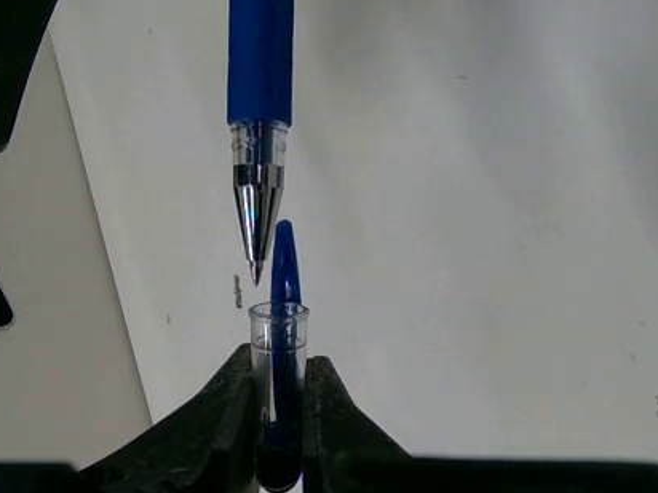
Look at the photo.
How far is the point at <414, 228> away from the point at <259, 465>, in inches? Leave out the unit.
9.0

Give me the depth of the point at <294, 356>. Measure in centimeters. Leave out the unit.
11.4

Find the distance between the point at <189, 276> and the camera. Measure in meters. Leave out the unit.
0.584

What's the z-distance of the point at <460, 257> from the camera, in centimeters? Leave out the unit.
30.7

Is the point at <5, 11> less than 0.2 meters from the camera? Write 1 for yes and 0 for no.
1

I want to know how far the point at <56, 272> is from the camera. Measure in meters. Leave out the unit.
0.759

